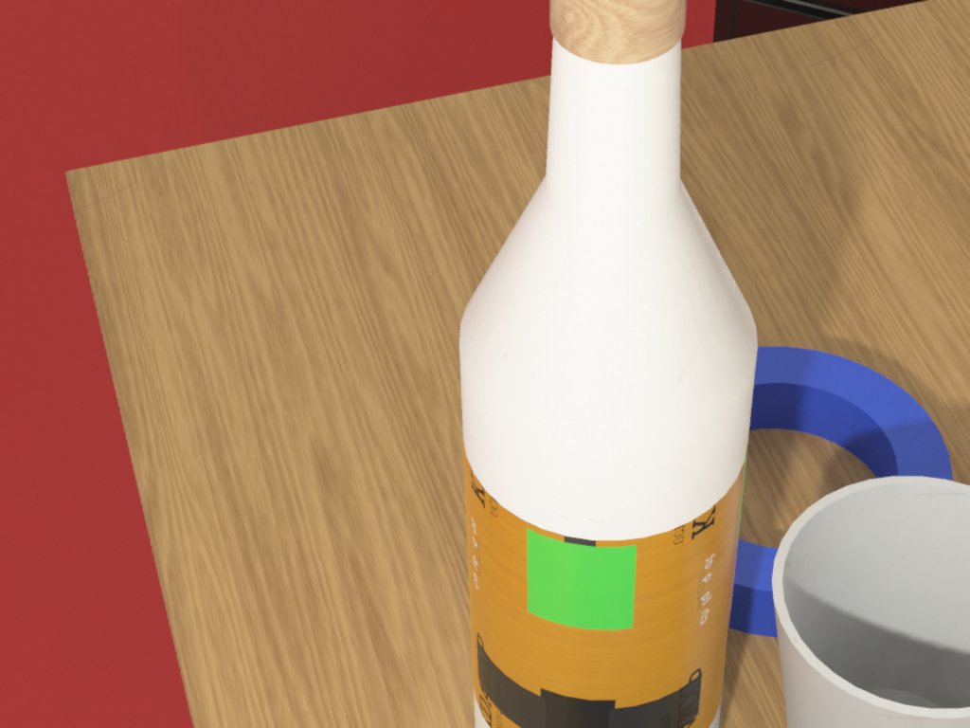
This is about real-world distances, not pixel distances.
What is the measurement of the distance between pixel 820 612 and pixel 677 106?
8.85 inches

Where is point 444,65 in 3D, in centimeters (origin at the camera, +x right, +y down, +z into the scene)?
(-3.9, -29.1, 206.3)

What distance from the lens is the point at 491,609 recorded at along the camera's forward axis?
0.587 m

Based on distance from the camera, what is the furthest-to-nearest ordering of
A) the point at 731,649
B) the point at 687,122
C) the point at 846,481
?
1. the point at 687,122
2. the point at 846,481
3. the point at 731,649

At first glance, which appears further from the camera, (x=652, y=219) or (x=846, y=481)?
(x=846, y=481)

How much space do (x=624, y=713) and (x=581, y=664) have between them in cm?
2.6

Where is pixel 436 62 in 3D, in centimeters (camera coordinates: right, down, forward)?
(-4.8, -29.5, 206.8)

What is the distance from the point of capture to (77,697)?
1551 mm

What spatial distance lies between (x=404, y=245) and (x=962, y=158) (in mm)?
233

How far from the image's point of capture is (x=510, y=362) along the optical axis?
51.7cm

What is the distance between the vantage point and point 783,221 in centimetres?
84.5

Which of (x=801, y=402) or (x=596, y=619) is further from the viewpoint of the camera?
(x=801, y=402)

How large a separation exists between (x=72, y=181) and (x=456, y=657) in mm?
291

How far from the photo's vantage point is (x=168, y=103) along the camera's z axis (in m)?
2.031

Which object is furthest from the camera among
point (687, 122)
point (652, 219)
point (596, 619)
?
point (687, 122)

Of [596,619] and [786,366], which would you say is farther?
[786,366]

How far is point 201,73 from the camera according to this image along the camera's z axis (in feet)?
6.768

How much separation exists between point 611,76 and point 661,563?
0.477ft

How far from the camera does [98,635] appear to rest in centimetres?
159.0

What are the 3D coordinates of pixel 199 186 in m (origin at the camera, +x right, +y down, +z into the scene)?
(-0.117, -0.073, 0.867)

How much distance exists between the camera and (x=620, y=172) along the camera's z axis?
18.91 inches

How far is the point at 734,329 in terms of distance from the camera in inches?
20.57

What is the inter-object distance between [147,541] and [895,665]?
41.52 inches
